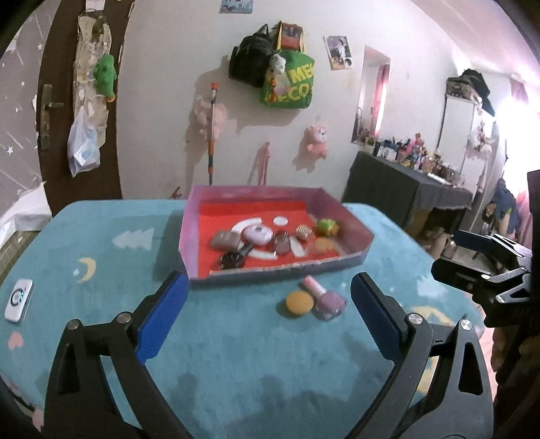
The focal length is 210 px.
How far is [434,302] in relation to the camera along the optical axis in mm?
265

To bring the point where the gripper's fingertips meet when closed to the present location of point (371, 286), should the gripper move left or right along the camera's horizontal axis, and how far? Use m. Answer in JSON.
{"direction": "right", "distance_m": 0.051}

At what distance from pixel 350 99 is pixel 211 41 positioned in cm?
108.2

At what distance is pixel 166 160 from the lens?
125.2cm

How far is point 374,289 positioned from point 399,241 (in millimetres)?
460

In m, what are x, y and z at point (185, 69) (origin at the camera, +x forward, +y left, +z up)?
(0.987, 0.517, 0.909)

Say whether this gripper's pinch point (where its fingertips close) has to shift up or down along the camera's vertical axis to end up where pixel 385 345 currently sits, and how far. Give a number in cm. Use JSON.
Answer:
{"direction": "down", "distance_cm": 1.9}

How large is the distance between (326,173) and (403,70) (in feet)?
4.251

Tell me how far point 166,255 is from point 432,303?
482 mm

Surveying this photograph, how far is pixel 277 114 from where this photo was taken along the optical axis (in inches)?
50.54

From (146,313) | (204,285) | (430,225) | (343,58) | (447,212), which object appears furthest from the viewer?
(430,225)

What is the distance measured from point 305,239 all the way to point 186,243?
221mm

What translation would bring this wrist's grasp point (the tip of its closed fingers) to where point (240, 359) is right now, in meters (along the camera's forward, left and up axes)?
(0.058, 0.031, -0.124)

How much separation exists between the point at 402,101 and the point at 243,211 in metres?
1.905

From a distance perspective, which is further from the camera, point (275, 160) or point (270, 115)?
point (275, 160)

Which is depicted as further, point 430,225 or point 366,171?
point 430,225

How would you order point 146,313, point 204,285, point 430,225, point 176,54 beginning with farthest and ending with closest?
point 430,225 → point 176,54 → point 204,285 → point 146,313

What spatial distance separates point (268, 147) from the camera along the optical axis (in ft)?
4.399

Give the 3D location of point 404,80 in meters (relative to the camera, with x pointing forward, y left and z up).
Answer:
(1.300, -1.257, 1.244)

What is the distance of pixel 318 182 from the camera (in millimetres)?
1620

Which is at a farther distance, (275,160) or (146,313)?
(275,160)

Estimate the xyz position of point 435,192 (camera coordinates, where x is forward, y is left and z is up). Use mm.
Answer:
(1078, -1146, 154)

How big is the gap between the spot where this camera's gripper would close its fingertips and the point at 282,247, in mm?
224

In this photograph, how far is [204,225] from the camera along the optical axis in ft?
1.350

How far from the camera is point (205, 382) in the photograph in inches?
6.16

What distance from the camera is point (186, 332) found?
0.681ft

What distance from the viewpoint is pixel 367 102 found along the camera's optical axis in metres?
1.363
